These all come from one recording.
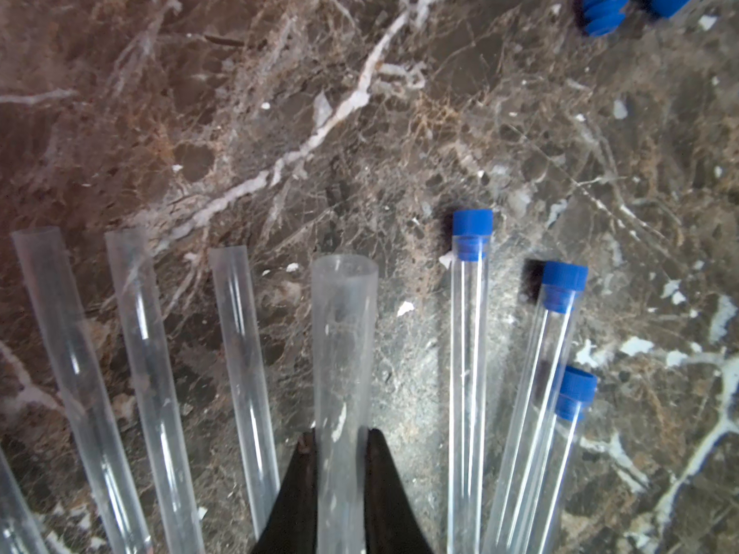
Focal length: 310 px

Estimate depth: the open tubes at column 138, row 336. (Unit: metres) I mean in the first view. approximately 0.129 m
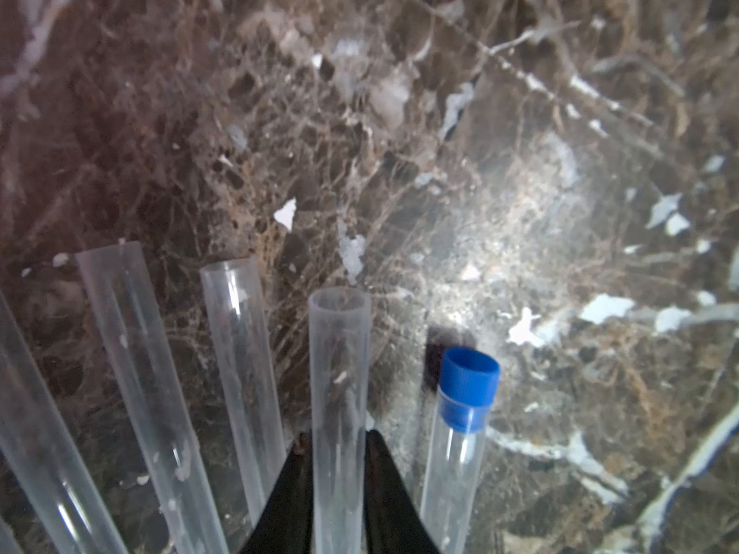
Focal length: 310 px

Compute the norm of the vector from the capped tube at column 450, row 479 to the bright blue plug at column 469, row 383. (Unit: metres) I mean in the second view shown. approximately 0.043 m
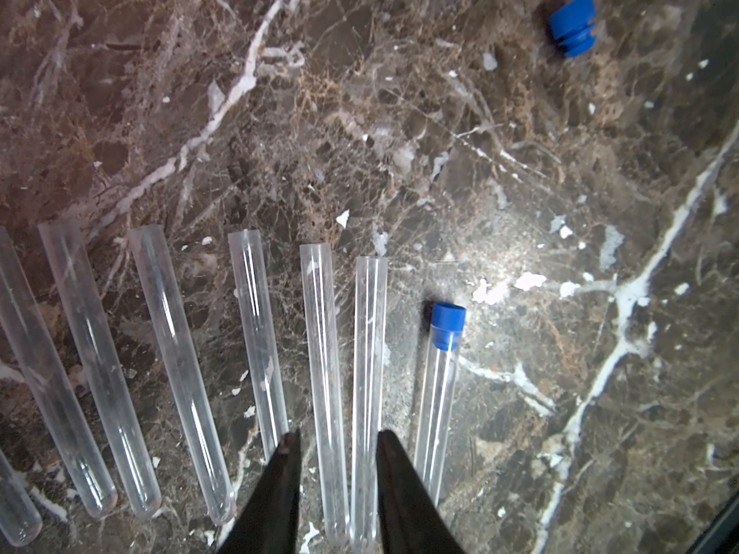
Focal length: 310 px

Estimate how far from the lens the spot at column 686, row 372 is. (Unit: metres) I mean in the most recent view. approximately 0.183 m
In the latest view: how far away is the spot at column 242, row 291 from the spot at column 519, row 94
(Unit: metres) approximately 0.164 m
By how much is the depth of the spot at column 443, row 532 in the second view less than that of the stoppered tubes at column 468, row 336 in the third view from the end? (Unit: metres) 0.035 m
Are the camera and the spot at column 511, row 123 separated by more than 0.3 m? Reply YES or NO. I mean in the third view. NO
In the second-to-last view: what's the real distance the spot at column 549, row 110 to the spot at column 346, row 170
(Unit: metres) approximately 0.056 m
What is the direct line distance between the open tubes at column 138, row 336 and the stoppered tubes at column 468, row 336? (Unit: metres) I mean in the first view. approximately 0.150 m
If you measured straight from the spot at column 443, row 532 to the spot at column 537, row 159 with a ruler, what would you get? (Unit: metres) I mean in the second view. approximately 0.121 m
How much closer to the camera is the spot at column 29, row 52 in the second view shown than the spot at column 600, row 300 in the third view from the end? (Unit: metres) 0.088 m
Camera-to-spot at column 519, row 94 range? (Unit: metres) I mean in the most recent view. approximately 0.157 m
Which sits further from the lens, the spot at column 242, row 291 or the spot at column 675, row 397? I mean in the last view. the spot at column 675, row 397
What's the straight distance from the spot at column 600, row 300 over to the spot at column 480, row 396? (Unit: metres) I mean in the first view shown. approximately 0.070 m
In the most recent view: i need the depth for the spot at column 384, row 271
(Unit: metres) approximately 0.161 m
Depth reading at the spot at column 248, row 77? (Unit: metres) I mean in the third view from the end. approximately 0.127 m
